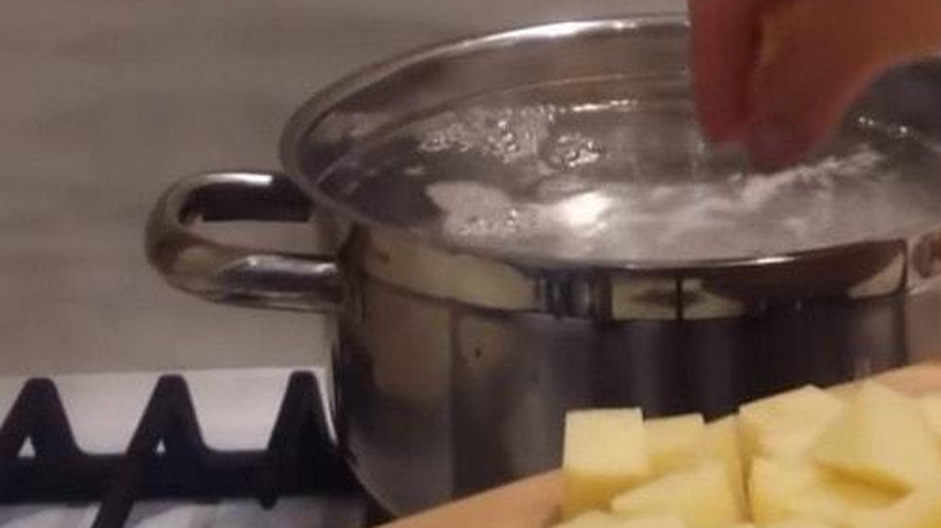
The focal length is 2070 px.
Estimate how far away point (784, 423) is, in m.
0.56
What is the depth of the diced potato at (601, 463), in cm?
55.0
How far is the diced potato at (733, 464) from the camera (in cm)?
55.9
